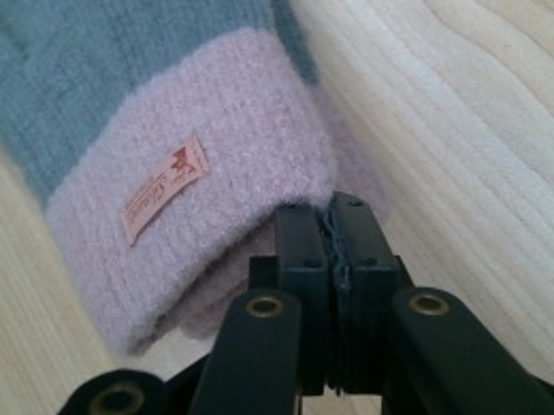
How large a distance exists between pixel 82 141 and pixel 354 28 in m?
0.11

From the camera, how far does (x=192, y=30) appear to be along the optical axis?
0.449 ft

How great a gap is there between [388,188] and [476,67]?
54 mm

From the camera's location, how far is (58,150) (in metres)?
0.17

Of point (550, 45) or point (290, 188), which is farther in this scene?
point (550, 45)

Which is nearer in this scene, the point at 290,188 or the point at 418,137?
the point at 290,188

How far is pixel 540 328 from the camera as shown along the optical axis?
146mm

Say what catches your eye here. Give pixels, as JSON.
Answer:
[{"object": "pink cuff", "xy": [203, 207]}, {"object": "small orange label", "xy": [165, 188]}]

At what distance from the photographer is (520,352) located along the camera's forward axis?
0.14 meters

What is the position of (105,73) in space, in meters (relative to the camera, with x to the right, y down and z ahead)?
(-0.059, -0.046, 0.158)

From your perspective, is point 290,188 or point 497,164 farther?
point 497,164

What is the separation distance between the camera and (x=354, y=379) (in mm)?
79

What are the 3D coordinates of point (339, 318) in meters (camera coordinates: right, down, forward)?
(0.011, 0.019, 0.080)

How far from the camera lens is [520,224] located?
0.15 m

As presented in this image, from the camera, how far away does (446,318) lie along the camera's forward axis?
68 mm

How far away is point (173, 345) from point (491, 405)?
12.2 cm

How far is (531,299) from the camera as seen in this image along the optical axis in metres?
0.15
